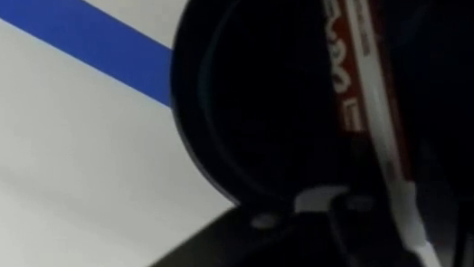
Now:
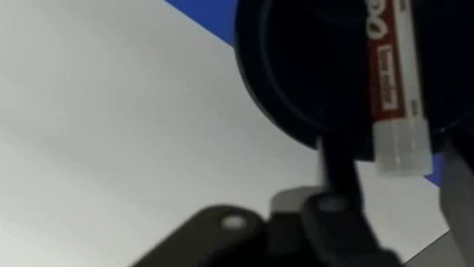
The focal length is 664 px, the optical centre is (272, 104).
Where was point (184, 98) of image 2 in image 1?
[155, 180]
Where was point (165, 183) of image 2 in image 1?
out of view
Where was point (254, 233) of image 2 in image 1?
on the gripper
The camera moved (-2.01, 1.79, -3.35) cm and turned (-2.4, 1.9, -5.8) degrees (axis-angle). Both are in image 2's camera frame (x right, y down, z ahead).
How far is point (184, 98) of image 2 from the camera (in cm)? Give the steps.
In image 1: (155, 180)
Lens distortion: small
Corrected for the turn = (155, 180) rotated by (2.4, -1.9, 5.8) degrees = (127, 139)
Parallax in x = 127 - 184 = -57 px
Pixels from centre = 127 - 272 = -145 px
Depth = (focal length * move right - pixels from centre * move ahead) / parallax = (664 * (-2.01) - (-145) * (-3.35)) / (-57) = (-1334.64 - 485.75) / (-57) = -1820.39 / (-57) = 31.9 cm
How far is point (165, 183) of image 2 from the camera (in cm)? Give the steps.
In image 1: out of view, so can't triangulate
Depth ~ 35.1 cm
